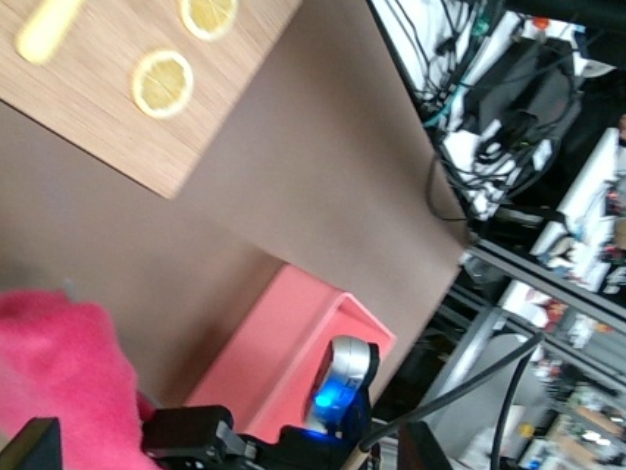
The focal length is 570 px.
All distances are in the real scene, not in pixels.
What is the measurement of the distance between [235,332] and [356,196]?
26.6cm

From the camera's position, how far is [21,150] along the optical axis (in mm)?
426

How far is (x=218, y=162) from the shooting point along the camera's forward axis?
60.0 cm

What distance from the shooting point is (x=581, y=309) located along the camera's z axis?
4.014 feet

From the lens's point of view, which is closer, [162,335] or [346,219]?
[162,335]

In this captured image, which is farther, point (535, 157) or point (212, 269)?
point (535, 157)

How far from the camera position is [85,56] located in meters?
0.424

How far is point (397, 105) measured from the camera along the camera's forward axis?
32.61 inches

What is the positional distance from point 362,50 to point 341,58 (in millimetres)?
39

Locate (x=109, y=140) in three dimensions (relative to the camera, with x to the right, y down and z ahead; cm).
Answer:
(-17.4, -8.1, 47.2)

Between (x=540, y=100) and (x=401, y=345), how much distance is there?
57.8 cm

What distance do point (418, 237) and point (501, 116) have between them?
0.897ft

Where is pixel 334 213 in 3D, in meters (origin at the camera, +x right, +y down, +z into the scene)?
(0.029, -0.031, 0.823)

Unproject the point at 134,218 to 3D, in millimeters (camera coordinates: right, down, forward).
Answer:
(-174, -16, 544)

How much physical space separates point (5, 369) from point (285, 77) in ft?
1.322

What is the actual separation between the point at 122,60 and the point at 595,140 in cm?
196.9

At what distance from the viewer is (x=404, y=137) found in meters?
0.885

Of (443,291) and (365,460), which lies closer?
(365,460)

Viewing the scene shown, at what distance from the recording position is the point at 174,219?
58.6 cm

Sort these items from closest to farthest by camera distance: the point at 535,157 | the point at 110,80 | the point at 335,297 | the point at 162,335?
the point at 110,80, the point at 162,335, the point at 335,297, the point at 535,157

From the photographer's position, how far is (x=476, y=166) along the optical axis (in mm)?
1156

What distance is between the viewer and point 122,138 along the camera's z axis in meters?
0.482

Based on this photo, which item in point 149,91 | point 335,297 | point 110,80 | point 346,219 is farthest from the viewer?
point 346,219
